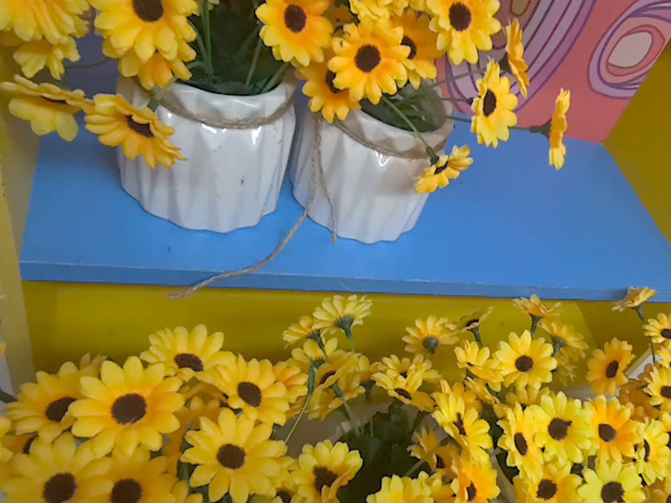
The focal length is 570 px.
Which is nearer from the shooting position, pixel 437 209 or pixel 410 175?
pixel 410 175

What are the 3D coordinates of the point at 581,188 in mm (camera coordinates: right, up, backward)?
(233, 56, -504)

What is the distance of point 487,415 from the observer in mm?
318

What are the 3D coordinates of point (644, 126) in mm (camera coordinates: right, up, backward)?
(312, 119, -532)

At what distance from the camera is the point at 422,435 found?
30.2cm

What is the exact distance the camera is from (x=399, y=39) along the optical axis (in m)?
0.27

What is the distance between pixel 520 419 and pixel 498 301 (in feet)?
0.38

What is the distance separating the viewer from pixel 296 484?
27.5 cm

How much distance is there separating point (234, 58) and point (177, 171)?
60mm

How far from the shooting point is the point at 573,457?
288 mm

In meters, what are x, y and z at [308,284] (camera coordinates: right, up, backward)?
(-0.012, -0.020, -0.348)

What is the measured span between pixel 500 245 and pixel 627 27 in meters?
0.49

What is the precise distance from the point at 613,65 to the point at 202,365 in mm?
725

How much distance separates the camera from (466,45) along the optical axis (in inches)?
10.68

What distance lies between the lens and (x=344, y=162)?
339 mm

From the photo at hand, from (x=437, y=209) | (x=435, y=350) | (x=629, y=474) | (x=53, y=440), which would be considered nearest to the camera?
(x=53, y=440)

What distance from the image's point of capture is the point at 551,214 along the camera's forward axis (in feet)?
1.51

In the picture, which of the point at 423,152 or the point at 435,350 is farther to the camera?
the point at 435,350

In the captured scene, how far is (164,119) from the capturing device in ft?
0.99

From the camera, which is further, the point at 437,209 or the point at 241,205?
the point at 437,209

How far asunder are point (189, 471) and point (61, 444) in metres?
0.05

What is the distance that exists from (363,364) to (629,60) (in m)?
0.65

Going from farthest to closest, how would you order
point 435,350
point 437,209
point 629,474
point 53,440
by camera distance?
point 437,209 → point 435,350 → point 629,474 → point 53,440
